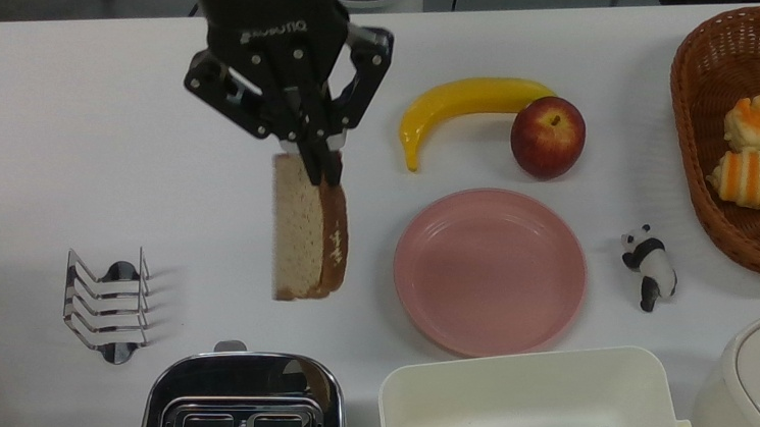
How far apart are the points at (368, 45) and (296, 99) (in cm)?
6.9
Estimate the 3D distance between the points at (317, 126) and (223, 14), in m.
0.096
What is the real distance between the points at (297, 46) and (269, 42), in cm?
2.0
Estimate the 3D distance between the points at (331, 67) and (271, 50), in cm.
3.5
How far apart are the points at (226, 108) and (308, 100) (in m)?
0.054
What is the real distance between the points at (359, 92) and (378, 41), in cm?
3.2
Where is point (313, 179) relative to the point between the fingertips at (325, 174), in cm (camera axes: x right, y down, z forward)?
-0.7, 0.5, -1.0
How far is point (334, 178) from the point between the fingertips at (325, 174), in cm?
1.4
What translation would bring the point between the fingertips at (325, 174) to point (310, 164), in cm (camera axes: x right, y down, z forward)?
-0.8, -0.3, -1.9
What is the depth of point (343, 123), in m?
0.564
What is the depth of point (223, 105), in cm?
55.9
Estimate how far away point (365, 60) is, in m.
0.530
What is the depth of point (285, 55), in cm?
53.0
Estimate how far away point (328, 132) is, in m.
0.570
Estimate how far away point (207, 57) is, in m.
0.543
